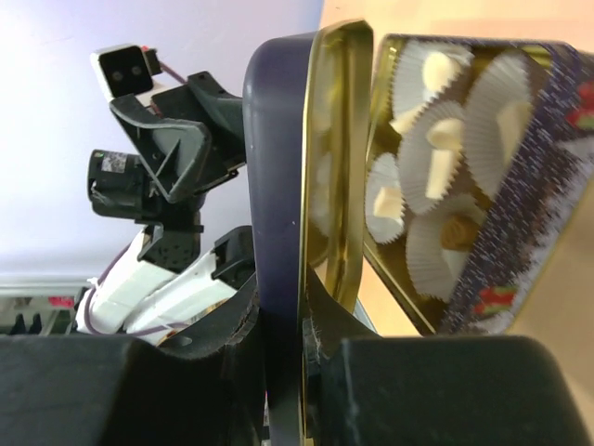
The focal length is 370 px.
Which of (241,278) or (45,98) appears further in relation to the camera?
(45,98)

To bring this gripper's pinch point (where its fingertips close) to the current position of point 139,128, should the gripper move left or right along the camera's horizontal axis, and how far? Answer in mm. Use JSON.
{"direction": "left", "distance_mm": 123}

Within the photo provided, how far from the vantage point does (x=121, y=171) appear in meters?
0.39

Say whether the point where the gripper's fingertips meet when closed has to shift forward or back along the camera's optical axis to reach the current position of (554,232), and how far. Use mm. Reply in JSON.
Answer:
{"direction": "forward", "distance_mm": 46}

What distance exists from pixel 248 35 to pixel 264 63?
63.9 cm

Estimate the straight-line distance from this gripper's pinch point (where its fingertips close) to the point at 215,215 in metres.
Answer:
0.70

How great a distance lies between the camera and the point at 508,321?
0.729 feet

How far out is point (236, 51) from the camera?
0.64 m

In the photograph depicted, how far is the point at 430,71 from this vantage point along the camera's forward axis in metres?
0.27

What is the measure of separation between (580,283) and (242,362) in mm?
196

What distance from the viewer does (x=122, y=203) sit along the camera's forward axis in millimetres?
399

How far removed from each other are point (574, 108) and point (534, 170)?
0.03m

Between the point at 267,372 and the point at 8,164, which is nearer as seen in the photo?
the point at 267,372

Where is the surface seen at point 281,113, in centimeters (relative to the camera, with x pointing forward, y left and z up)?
(7.5, 0.3, 2.3)

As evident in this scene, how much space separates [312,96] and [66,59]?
2.268ft

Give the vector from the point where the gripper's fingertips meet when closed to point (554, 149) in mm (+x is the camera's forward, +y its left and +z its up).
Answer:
(18, -123, 54)

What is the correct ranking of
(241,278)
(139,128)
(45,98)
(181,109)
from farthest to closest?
1. (45,98)
2. (241,278)
3. (181,109)
4. (139,128)

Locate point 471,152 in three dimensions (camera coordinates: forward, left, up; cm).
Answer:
(22.8, -10.8, 4.5)

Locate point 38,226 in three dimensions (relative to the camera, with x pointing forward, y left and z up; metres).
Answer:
(0.759, 0.544, -0.001)

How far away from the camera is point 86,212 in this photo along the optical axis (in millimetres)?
759

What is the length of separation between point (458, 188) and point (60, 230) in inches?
31.98

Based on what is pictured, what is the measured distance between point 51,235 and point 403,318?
76.5 cm

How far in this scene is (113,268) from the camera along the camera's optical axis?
1.648ft

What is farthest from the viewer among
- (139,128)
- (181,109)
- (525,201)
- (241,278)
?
(241,278)

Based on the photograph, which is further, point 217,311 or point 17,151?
point 17,151

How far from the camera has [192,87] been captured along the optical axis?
1.111 ft

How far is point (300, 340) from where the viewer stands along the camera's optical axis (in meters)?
0.10
